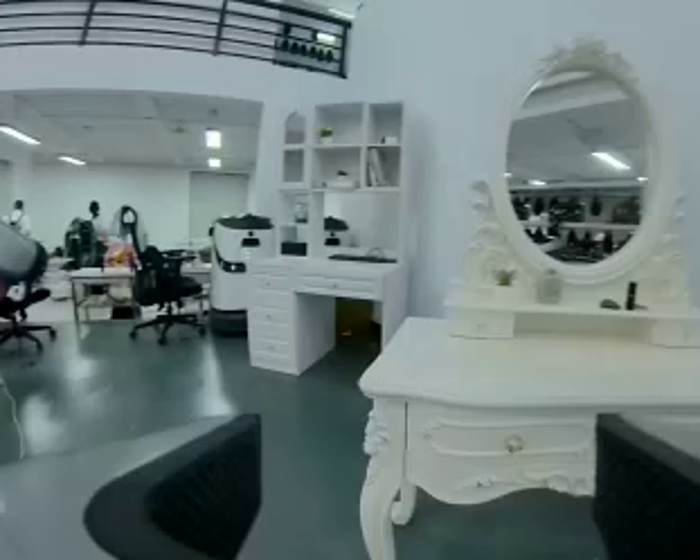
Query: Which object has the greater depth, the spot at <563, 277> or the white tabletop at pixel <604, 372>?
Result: The spot at <563, 277>
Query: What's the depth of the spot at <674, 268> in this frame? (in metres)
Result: Roughly 0.664 metres
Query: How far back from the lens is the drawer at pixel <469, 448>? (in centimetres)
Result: Roughly 55.2 centimetres
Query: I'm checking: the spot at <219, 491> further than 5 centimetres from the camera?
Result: Yes
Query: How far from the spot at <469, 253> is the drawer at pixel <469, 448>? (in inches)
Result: Roughly 19.9 inches
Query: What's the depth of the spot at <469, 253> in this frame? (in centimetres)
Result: Roughly 86.9 centimetres
